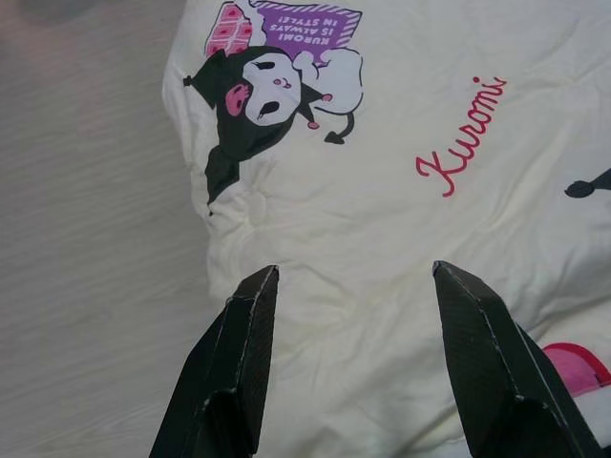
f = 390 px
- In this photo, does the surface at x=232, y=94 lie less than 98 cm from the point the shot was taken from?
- yes
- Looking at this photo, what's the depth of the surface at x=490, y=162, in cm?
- about 33.5 cm
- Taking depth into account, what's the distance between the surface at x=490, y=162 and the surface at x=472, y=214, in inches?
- about 2.0 in
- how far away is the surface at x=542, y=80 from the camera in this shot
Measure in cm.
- about 36.7 cm
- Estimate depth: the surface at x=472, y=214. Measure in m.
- about 0.326 m
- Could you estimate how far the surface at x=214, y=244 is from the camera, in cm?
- about 43.0 cm
